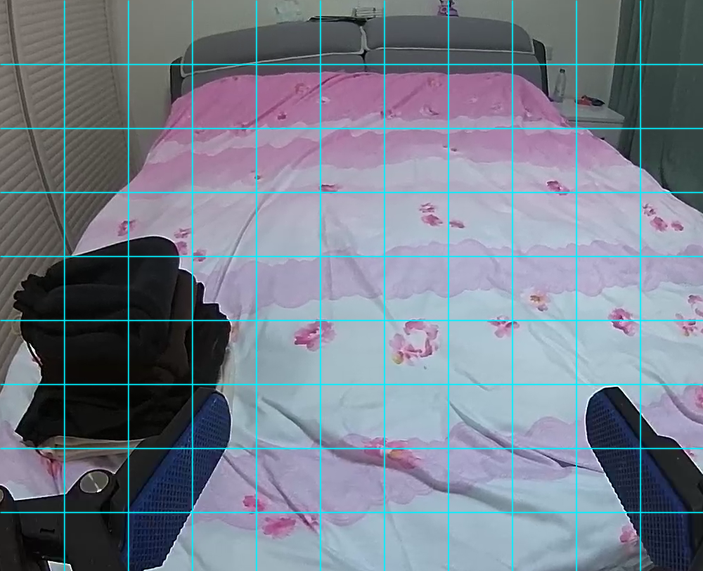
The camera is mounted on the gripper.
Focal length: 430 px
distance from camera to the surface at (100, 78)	71 inches.
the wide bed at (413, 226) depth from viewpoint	34 inches.
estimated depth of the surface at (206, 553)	17 inches.
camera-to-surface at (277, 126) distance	55 inches.
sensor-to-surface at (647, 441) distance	3 inches.
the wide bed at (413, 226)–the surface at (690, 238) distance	27 inches.
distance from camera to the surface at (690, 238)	32 inches.
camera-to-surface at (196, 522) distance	18 inches.
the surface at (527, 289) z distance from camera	29 inches.
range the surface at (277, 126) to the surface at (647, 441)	58 inches.
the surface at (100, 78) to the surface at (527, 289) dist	88 inches.
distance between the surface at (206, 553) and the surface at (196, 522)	2 inches.
